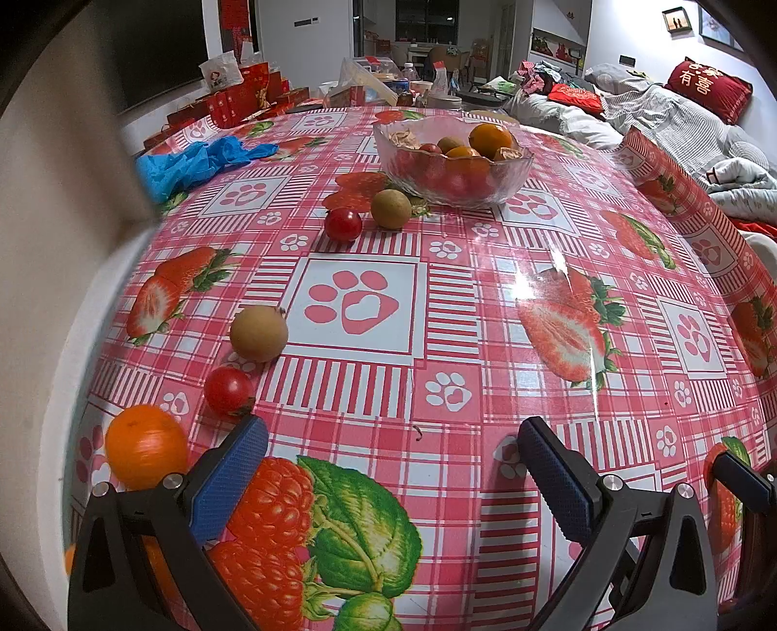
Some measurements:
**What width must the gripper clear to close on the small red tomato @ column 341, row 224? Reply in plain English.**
Roughly 2.2 cm.

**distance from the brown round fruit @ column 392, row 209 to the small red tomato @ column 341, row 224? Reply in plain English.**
Just about 3.3 cm.

